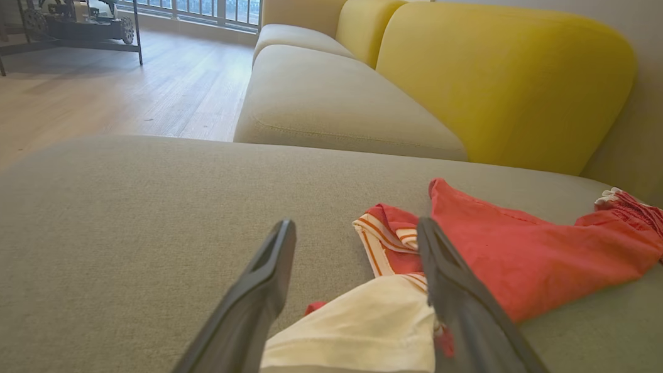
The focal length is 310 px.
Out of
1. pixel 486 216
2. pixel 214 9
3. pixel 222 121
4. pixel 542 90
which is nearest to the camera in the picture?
pixel 486 216

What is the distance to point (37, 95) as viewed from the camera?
55.54 inches

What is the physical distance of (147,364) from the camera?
17.7 cm

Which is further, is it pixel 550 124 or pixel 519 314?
pixel 550 124

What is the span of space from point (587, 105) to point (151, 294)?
90.9 cm

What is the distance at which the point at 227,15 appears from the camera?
3570 millimetres

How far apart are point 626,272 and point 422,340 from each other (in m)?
0.303

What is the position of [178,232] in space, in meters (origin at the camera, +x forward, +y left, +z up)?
(0.269, 0.130, -0.040)

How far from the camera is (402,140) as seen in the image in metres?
0.712

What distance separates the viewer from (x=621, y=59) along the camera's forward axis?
649mm

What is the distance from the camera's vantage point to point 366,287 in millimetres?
178

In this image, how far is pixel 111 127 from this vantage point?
1.266m

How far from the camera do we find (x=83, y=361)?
17.4 cm

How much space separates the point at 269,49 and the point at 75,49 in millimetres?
1633

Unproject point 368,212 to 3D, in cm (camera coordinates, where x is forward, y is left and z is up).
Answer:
(28.9, -3.6, -2.5)

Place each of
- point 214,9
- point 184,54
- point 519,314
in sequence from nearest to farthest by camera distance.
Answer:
1. point 519,314
2. point 184,54
3. point 214,9

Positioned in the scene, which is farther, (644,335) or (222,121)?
(222,121)

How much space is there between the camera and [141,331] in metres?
0.193

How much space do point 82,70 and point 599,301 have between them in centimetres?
239.6

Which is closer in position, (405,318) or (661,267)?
(405,318)

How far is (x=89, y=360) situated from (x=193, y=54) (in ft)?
9.494

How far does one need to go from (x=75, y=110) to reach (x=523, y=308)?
1.705 metres

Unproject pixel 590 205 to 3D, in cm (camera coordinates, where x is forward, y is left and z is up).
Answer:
(46.5, -42.5, -2.9)
